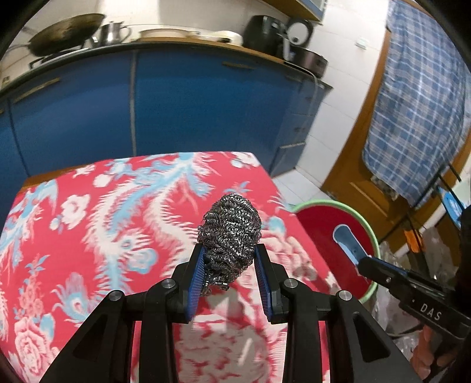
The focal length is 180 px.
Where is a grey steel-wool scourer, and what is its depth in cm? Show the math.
Pixel: (231, 228)
Edge pixels: (201, 244), (260, 239)
Apparent span = sqrt((260 - 201)**2 + (244 - 239)**2) = 59 px
Actual span ~ 3.9 cm
Distance from the camera = focal length * actual span / apparent span = 180 * 3.9 / 59 = 11.9 cm
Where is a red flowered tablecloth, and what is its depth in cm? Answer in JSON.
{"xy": [88, 236], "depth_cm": 18.7}
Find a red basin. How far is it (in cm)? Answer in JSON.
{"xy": [318, 224], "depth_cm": 41.3}
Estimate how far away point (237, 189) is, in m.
0.31
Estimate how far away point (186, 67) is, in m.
0.43
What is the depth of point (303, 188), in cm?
133.2
